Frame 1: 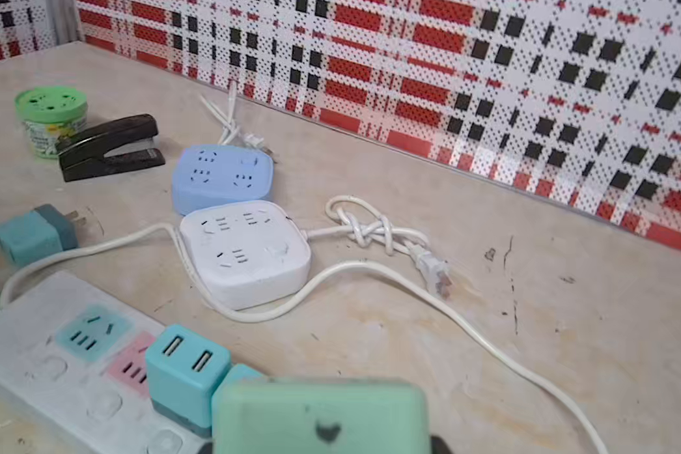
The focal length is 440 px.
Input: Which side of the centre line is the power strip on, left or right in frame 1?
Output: left
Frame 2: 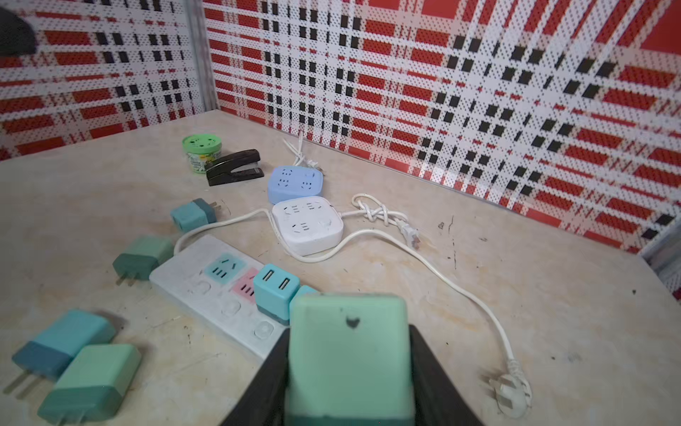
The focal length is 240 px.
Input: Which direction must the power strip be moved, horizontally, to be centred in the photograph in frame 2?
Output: right
